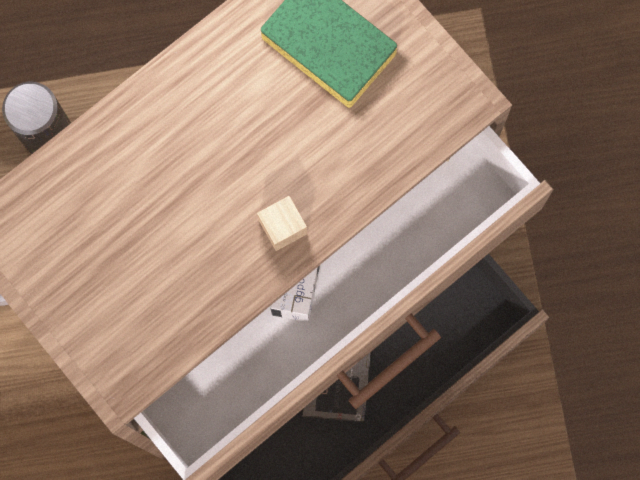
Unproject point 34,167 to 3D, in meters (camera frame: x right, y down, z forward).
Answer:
(-0.262, -0.067, 1.437)

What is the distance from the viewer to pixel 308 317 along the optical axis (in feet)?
4.86

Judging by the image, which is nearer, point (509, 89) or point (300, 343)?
point (300, 343)

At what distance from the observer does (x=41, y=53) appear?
108.15 inches

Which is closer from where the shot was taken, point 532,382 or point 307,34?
point 307,34

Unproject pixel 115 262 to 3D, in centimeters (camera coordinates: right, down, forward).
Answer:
(-18.5, 2.0, 141.9)

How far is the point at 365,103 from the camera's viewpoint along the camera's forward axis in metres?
1.45

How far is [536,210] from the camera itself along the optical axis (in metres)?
1.50

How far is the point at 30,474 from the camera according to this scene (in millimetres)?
1902

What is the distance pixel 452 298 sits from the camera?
6.308 ft

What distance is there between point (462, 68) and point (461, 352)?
548mm

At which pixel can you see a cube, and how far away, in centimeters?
(282, 223), 139.1 centimeters

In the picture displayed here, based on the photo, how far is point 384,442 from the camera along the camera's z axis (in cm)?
182.2

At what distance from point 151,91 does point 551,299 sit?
1345 millimetres

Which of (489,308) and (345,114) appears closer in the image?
(345,114)

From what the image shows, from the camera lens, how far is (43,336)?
4.612 ft

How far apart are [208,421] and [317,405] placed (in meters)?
0.40

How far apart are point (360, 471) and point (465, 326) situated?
0.24 meters
